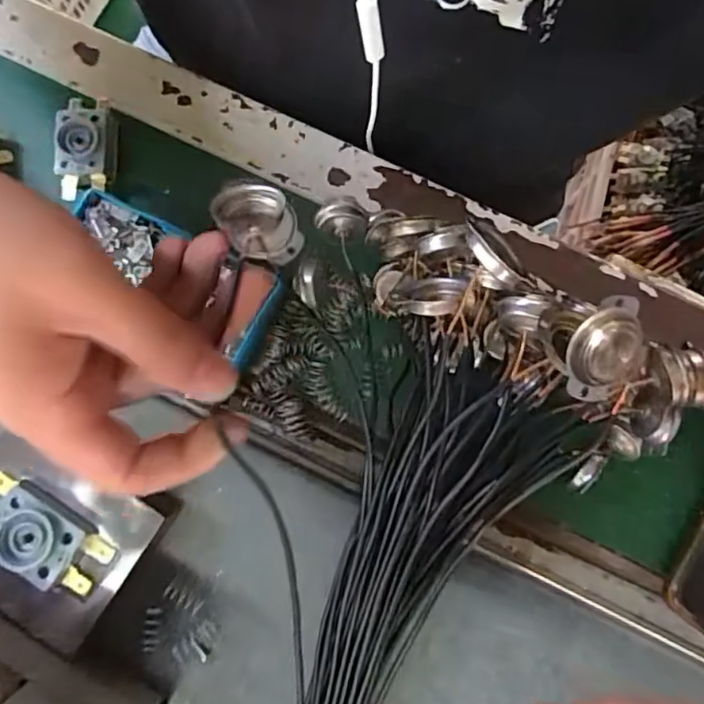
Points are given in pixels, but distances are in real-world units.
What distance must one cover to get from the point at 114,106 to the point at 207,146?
5.7 centimetres

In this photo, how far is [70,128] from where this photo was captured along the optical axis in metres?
0.33

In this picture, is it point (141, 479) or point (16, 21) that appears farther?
point (16, 21)

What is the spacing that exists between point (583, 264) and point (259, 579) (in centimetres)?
23.4

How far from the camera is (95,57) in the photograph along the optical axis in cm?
34.8

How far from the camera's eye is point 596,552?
325 mm

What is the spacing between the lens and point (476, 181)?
0.54m

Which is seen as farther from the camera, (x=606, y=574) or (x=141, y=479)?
(x=606, y=574)

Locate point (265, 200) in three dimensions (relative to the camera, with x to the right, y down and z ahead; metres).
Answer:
(-0.032, -0.060, 0.229)

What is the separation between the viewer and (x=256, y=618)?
296mm

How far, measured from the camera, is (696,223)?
628 millimetres

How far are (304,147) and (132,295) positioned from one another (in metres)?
0.18

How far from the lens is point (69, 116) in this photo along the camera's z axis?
0.33m

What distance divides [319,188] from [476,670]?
251 millimetres

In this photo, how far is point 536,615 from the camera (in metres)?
0.29

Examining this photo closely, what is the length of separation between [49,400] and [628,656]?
0.26m

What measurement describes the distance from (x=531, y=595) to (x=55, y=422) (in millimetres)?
221

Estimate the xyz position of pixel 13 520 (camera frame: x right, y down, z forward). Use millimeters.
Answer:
(-135, 64, 264)

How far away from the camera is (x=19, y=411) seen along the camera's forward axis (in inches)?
7.49

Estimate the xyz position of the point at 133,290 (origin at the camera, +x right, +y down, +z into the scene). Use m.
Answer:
(-0.068, -0.022, 0.195)
